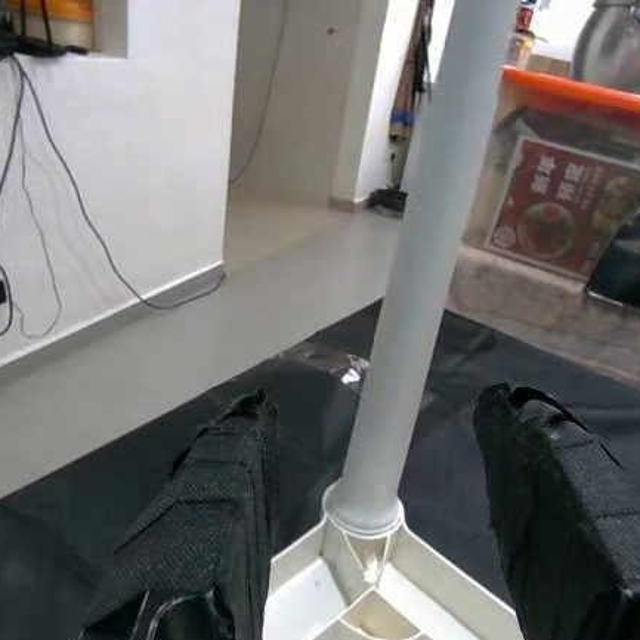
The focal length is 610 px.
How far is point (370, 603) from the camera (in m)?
0.326
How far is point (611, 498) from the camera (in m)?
0.069
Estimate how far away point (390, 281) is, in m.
0.281
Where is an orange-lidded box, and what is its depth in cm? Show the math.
Position in the image: (593, 178)
Endpoints: (590, 270), (628, 93)
Size in pixels = sqrt((628 - 590)**2 + (270 - 93)**2) = 181 px
Actual size ~ 25.8 cm
Depth = focal length * actual size / size in pixels = 610 * 25.8 / 181 = 87.0 cm
